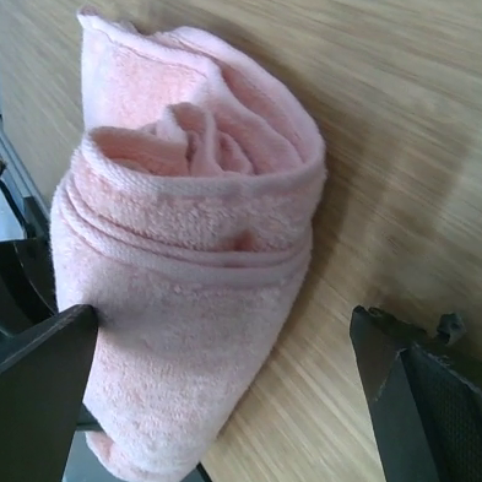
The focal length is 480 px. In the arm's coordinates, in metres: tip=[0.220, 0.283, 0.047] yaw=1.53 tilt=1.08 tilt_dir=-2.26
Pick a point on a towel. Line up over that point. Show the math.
Towel: at (188, 195)
Where the gripper would land: (223, 321)
Offset right in the image: about 0.005 m (measured parallel to the ground, though from here the point appears left of the landing spot)
Offset up in the image: about 0.041 m
Image right, in the arm's axes = (cos(yaw), sin(yaw)) = (cos(1.53), sin(1.53)) = (0.041, 0.999)
Image up, in the arm's axes = (-sin(yaw), cos(yaw)) = (-0.999, 0.041)
Move = offset right * image right + offset up * image up = 0.005 * (0.041, 0.999) + 0.041 * (-0.999, 0.041) = (-0.041, 0.007) m
New position = tip + move = (0.220, 0.283) + (-0.041, 0.007) = (0.179, 0.290) m
Length of the move = sqrt((-0.041)^2 + 0.007^2) = 0.042 m
Lined up before moving (within 0.02 m)? 0.042 >= 0.02, so no
